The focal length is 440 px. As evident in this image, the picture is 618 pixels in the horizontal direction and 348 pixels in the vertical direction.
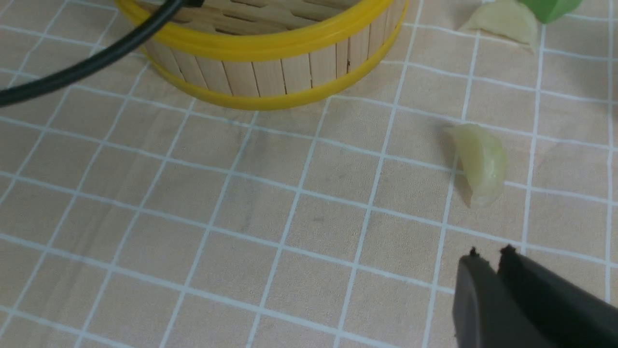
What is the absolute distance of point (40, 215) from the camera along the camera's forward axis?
304mm

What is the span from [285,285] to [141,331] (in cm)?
9.1

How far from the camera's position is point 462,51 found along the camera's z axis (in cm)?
34.1

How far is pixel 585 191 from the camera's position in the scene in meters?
0.286

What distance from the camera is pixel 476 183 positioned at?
28.8cm

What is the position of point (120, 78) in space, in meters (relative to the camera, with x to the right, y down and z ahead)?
(-0.150, -0.082, 0.351)

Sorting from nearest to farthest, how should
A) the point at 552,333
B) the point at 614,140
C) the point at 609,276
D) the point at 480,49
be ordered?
the point at 552,333
the point at 609,276
the point at 614,140
the point at 480,49

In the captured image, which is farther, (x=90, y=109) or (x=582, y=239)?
(x=90, y=109)

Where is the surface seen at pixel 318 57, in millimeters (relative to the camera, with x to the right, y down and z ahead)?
(7, -82, 291)

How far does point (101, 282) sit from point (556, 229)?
0.290 m

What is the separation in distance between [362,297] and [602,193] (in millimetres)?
170

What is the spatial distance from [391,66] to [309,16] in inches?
2.90

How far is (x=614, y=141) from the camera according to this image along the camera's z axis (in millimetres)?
299

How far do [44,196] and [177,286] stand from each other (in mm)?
122

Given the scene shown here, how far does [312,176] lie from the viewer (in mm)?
304

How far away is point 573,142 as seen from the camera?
30.1 cm

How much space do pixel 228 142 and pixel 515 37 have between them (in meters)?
0.236

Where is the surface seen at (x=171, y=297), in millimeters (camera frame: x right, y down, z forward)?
(-86, 73, 274)

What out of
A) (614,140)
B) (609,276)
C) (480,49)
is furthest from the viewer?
(480,49)

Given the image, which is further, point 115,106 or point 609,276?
point 115,106

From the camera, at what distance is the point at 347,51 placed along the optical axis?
0.300 metres

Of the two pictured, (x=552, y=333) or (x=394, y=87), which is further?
(x=394, y=87)

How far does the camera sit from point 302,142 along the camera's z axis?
1.035 ft
